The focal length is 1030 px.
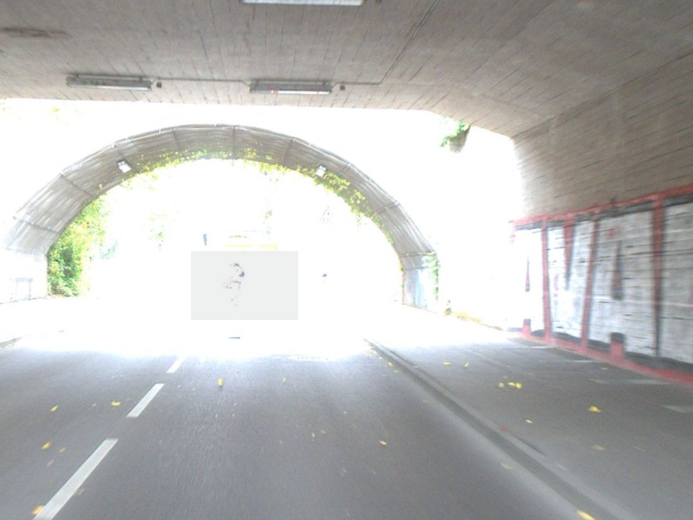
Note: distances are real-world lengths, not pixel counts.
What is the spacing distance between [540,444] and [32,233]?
2899cm

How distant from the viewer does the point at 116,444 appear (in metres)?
8.92

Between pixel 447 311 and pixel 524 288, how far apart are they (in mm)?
9071

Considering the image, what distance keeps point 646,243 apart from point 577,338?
3.65 metres

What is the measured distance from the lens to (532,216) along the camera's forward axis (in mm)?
22181

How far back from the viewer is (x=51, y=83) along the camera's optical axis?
2012cm

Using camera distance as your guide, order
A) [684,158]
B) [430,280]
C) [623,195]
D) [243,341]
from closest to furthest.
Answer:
[684,158], [623,195], [243,341], [430,280]

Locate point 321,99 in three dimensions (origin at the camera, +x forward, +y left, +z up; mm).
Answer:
(22179, 546, 3269)

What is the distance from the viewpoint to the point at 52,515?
6.34 metres

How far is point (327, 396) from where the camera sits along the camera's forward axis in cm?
1255

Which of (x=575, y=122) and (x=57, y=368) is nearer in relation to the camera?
(x=57, y=368)

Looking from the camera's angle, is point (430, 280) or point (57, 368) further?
point (430, 280)

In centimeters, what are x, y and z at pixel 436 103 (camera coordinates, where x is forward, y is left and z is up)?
(2253, -195, 323)

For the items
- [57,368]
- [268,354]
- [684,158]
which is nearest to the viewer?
[684,158]

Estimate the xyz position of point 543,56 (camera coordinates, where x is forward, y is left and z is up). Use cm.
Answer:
(1624, -306, 301)

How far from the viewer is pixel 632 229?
16204mm

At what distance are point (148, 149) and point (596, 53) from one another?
21602 millimetres

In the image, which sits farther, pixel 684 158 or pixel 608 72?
pixel 608 72

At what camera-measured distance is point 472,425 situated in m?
10.6

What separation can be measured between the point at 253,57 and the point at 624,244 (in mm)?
6734

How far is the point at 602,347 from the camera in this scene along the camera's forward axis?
684 inches

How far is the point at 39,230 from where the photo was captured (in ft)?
117

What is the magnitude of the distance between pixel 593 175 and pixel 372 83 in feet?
15.2
